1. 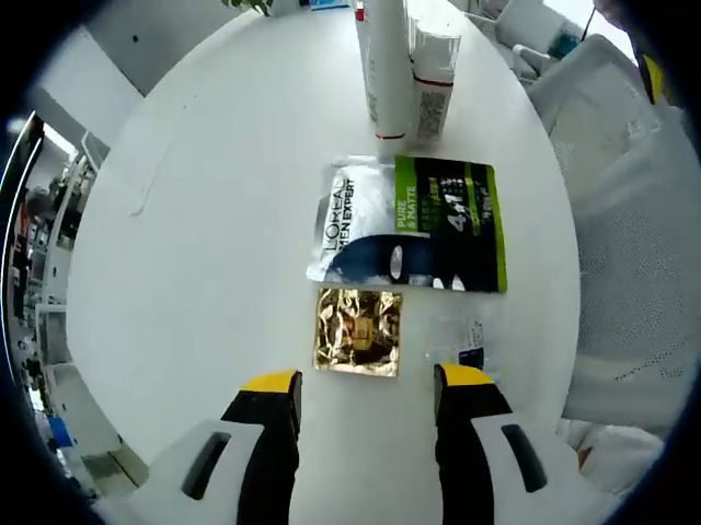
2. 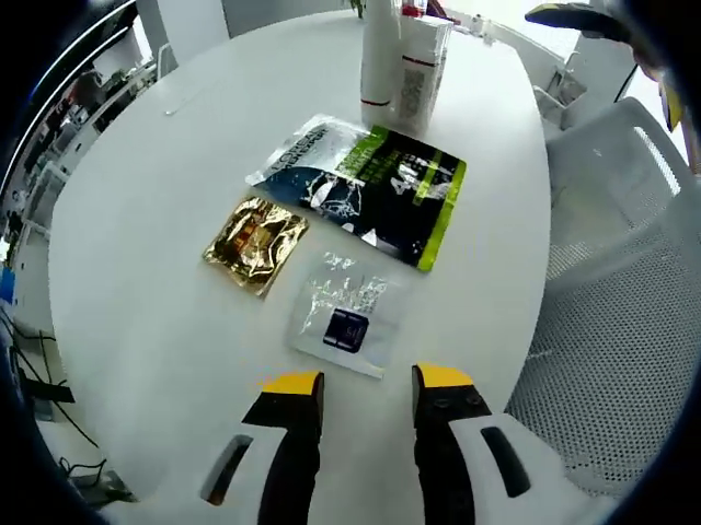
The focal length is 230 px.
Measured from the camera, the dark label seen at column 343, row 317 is fourteen centimetres away.
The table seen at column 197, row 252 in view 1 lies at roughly twenty centimetres from the camera.
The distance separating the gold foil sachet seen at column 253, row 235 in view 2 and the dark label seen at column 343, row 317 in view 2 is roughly nine centimetres.
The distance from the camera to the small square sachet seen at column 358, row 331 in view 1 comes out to sixteen centimetres.
